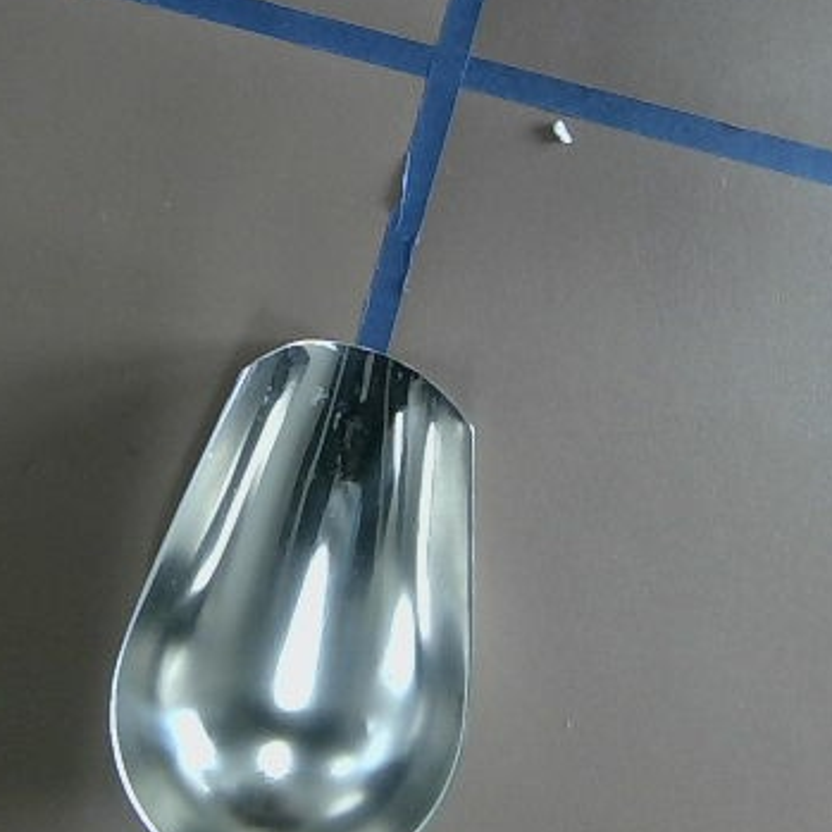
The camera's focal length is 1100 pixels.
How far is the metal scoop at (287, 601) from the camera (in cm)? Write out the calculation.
Actual size ≈ 9.6 cm
Endpoints: (142, 597), (468, 606)
Size in the image = √((468 − 142)² + (606 − 597)²) = 326 px
Depth = focal length × actual size / size in the image = 1100 × 9.6 / 326 = 32.4 cm
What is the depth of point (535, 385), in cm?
34.1
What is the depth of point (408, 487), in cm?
32.6
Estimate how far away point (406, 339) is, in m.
0.340
